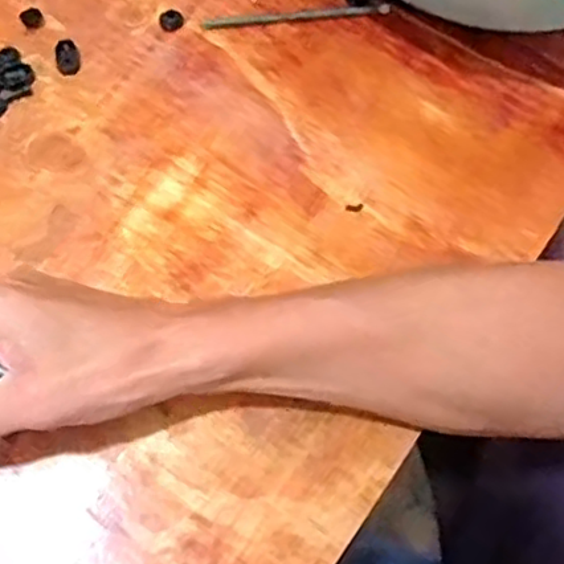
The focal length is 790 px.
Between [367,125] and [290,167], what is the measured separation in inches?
2.14

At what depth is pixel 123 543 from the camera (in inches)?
15.00

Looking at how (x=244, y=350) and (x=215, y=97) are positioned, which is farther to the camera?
(x=215, y=97)

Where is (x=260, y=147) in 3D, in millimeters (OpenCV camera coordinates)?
(-14, -79, 468)

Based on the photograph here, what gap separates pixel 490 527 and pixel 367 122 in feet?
0.915

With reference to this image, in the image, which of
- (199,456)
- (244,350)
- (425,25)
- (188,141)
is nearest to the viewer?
(244,350)

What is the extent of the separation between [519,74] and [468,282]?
0.191m

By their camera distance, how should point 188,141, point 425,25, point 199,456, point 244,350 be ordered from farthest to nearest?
point 425,25
point 188,141
point 199,456
point 244,350

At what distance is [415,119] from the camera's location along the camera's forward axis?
19.18 inches

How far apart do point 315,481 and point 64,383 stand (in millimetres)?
145

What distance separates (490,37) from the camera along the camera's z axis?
20.17 inches

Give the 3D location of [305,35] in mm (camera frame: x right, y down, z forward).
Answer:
(12, -153, 498)

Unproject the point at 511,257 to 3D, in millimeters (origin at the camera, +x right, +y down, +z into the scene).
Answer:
(124, -13, 465)

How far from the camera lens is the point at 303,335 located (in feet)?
1.192

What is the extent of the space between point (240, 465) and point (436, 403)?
0.330 feet

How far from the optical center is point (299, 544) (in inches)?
15.31

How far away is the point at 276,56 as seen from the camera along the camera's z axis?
1.610 ft

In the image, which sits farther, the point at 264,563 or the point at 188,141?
the point at 188,141

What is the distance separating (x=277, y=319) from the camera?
363 millimetres

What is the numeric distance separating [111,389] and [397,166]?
22.7 centimetres

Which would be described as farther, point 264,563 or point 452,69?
point 452,69

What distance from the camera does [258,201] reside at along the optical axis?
1.494ft

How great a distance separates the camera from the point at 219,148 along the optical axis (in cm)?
46.4
